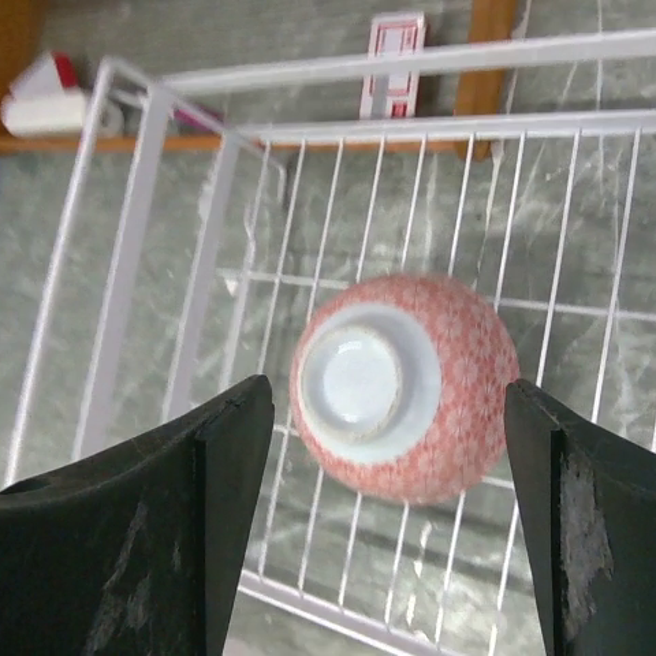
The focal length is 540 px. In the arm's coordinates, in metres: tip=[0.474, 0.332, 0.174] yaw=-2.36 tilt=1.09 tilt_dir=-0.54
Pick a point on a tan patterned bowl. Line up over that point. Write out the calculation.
Tan patterned bowl: at (405, 362)
Spot straight below the gripper: (484, 392)
Error right in the image ≈ -0.026 m
Error up in the image ≈ 0.012 m
Image right, in the arm's axes = (cos(yaw), sin(yaw)) = (cos(-2.36), sin(-2.36)) = (-0.710, -0.704)
Image up, in the arm's axes = (-sin(yaw), cos(yaw)) = (0.704, -0.710)
Move = error right × image right + error up × image up = -0.026 × (-0.710, -0.704) + 0.012 × (0.704, -0.710) = (0.027, 0.010) m
New position = tip + move = (0.474, 0.332) + (0.027, 0.010) = (0.501, 0.342) m
Length of the move = √(0.027² + 0.010²) = 0.029 m
Lined up before the move (within 0.02 m)? 0.029 ≥ 0.02, so no
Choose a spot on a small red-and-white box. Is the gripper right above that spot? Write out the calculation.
Small red-and-white box: at (395, 33)
Spot straight below the gripper: (484, 392)
Error right in the image ≈ -0.066 m
Error up in the image ≈ 0.218 m
Image right, in the arm's axes = (cos(yaw), sin(yaw)) = (cos(-2.36), sin(-2.36)) = (-0.710, -0.704)
Image up, in the arm's axes = (-sin(yaw), cos(yaw)) = (0.704, -0.710)
Move = error right × image right + error up × image up = -0.066 × (-0.710, -0.704) + 0.218 × (0.704, -0.710) = (0.200, -0.108) m
New position = tip + move = (0.474, 0.332) + (0.200, -0.108) = (0.674, 0.224) m
Length of the move = √(0.200² + (-0.108)²) = 0.227 m
Lined up (within 0.02 m)? 0.227 ≥ 0.02, so no
